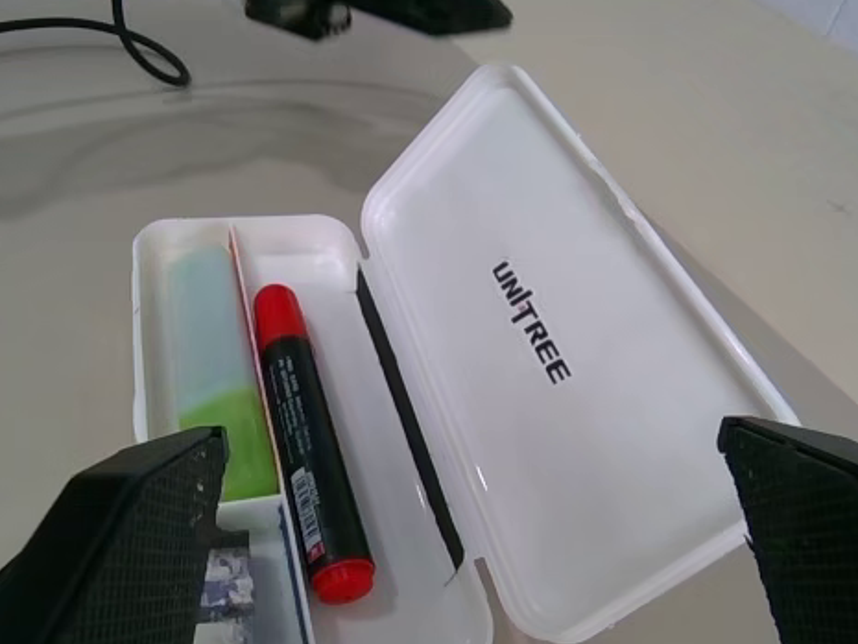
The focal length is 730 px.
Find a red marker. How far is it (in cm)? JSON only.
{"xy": [310, 447], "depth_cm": 23.4}
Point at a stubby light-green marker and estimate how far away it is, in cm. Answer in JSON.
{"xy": [211, 381], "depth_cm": 24.7}
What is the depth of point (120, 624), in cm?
6.8
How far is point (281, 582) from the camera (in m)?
0.216
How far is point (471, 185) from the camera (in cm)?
26.1
